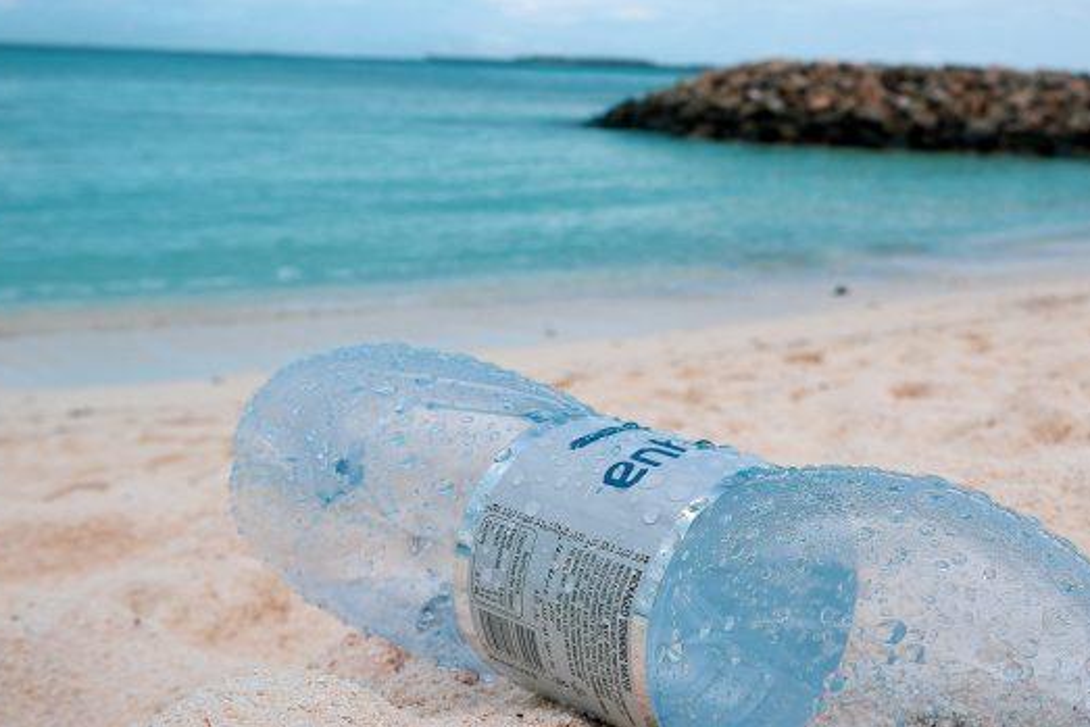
**Question:** How far should the jaws open to grab the bottle label at (582, 557) (centimeters)?
**Answer:** 4.4 cm

**Question:** Now find how far the bottle label at (582, 557) is from the plastic water bottle at (770, 623). Measure in centimeters.
**Answer:** 4.5 cm

**Question:** Quick one: depth of the bottle label at (582, 557) (centimeters)?
**Answer:** 30.3 cm

